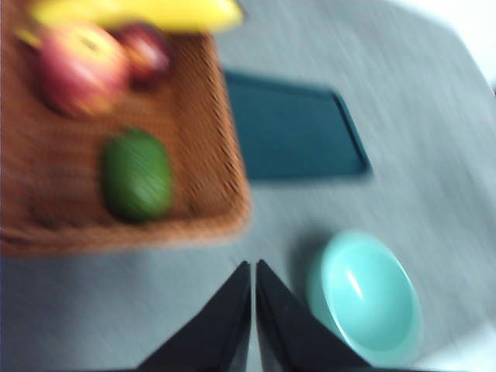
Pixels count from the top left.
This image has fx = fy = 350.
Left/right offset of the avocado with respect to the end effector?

Left: 8.7 centimeters.

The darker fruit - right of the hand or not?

No.

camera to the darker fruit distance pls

31.8 centimeters.

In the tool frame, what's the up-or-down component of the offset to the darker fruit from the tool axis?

Up: 7.5 centimeters.

